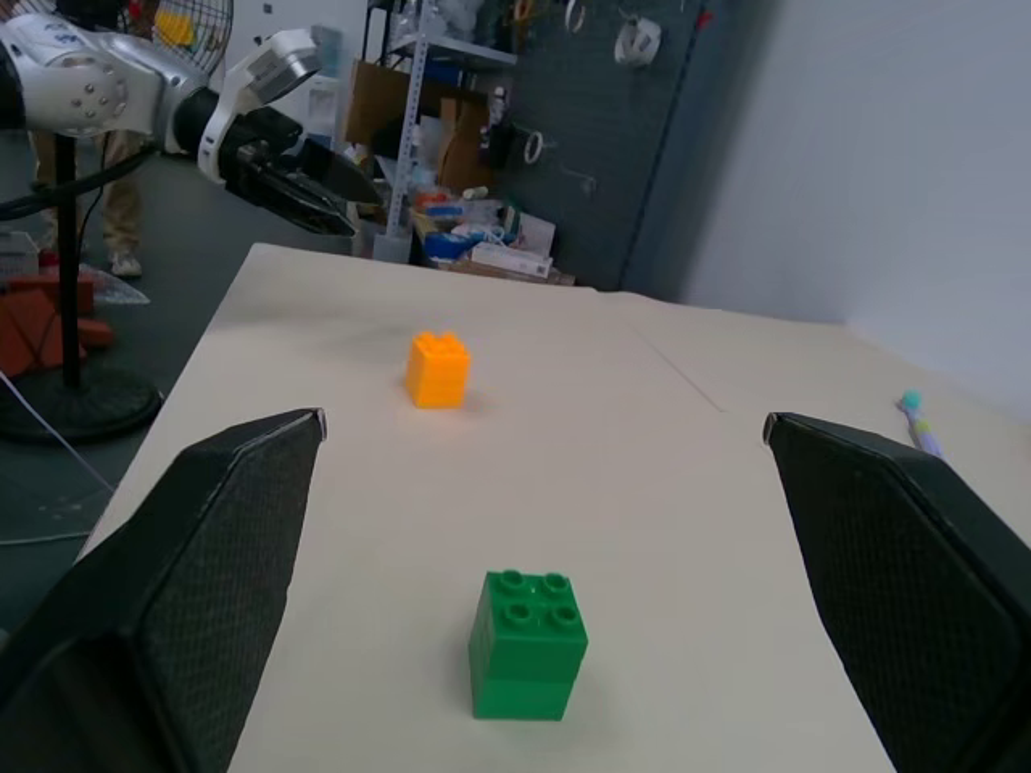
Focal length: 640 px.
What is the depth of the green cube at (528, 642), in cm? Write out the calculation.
Real span ≈ 4.9 cm
Edges: (528, 575), (528, 719)
Span in the image = 719 - 575 = 144 px
Distance from the camera = focal length × real span / span in the image = 640 × 4.9 / 144 = 21.8 cm
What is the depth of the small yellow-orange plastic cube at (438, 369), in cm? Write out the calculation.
Real span ≈ 4.5 cm
Edges: (438, 337), (438, 406)
Span in the image = 406 - 337 = 69 px
Distance from the camera = focal length × real span / span in the image = 640 × 4.5 / 69 = 41.7 cm
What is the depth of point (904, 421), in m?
0.60
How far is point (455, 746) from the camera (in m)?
0.21
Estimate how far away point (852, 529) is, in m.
0.08
